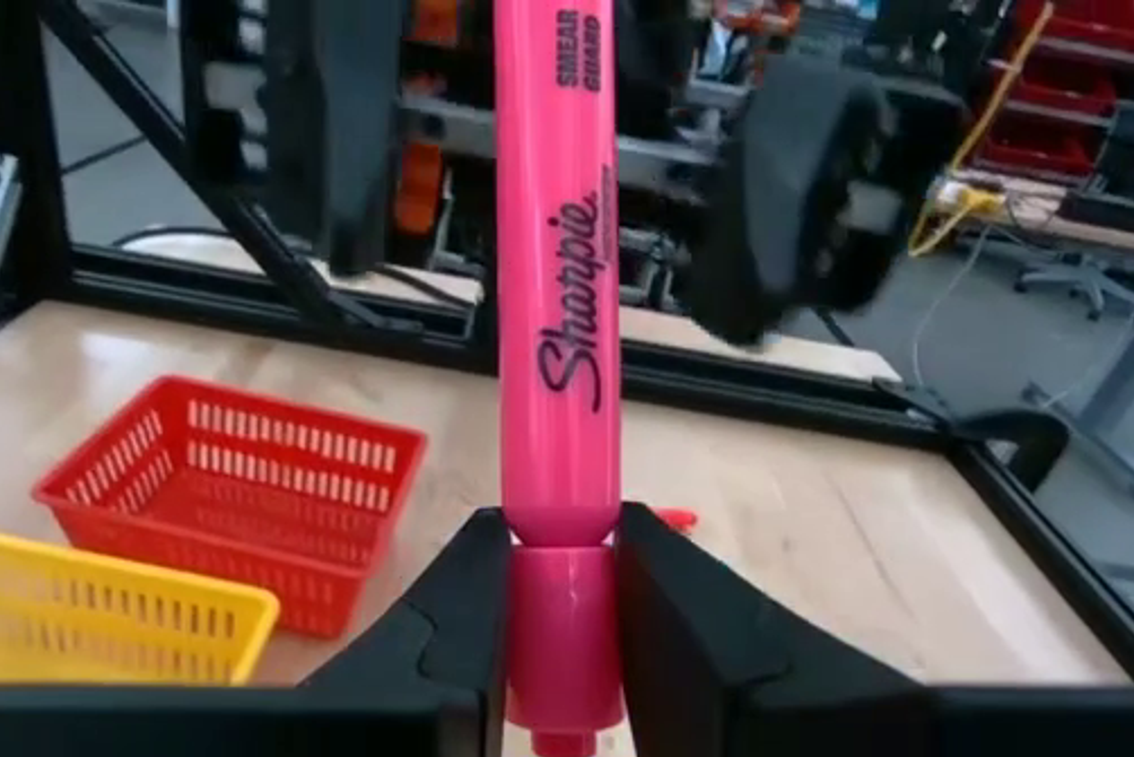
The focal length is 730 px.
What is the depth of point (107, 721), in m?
0.035
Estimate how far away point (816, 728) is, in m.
0.048
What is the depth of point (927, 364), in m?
2.854
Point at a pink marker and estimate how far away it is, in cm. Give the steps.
Pixel: (556, 188)
Edges: (501, 380), (621, 378)
Size in pixels = sqrt((621 - 501)^2 + (380 - 378)^2) = 120 px
Physical size: about 1.6 cm
Distance = focal length * physical size / size in pixels = 730 * 1.6 / 120 = 9.7 cm
